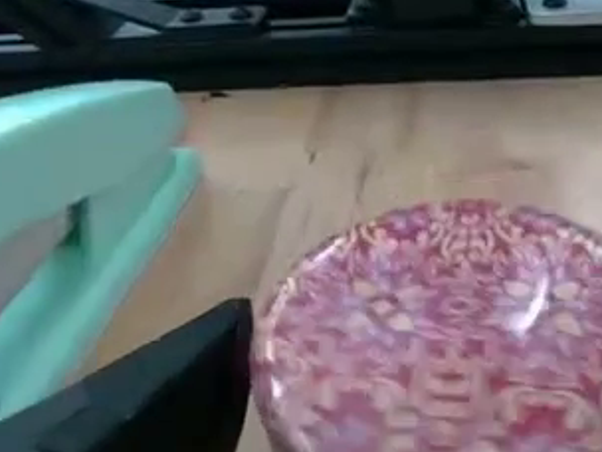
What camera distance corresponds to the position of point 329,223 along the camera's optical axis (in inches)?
6.99

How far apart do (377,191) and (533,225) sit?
0.096 metres

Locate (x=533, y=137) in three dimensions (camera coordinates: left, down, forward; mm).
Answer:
(-75, -28, 197)

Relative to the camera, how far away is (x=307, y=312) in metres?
0.087

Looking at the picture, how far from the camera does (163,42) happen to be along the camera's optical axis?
0.254 meters

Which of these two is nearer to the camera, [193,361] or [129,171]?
[193,361]

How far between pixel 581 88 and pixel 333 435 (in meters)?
0.190

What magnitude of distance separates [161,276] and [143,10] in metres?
0.134

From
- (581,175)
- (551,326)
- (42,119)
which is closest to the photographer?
(551,326)

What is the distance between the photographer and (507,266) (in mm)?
87

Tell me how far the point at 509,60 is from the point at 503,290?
172mm

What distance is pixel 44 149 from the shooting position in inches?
5.40

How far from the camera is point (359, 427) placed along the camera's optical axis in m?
0.073

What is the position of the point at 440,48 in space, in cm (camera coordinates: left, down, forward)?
(-5.3, -6.7, 23.7)

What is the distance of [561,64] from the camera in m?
0.226

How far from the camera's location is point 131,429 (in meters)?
0.070

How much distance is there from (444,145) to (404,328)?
0.130 metres

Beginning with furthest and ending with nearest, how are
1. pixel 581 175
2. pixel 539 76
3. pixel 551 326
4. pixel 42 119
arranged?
pixel 539 76 → pixel 581 175 → pixel 42 119 → pixel 551 326

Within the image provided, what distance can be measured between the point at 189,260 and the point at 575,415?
0.120 m

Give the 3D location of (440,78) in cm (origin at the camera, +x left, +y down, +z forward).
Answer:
(-5.3, -5.6, 23.7)

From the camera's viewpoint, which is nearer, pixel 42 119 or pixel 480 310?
pixel 480 310

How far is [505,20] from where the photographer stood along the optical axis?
230 millimetres
